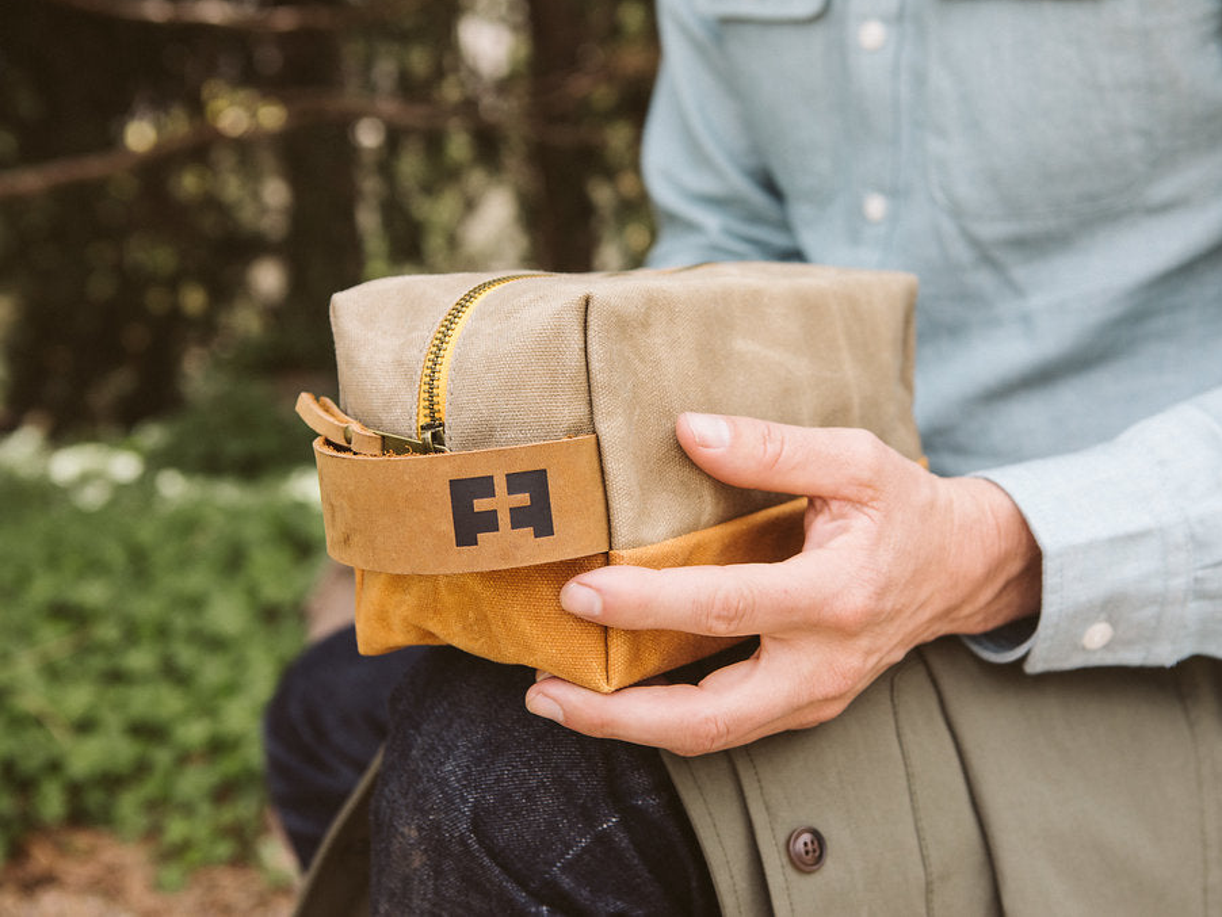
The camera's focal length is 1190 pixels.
Q1. Depth of the tan canvas bag from the viewer, in millimeters? Tell me briefly.
A1. Maybe 398 mm.

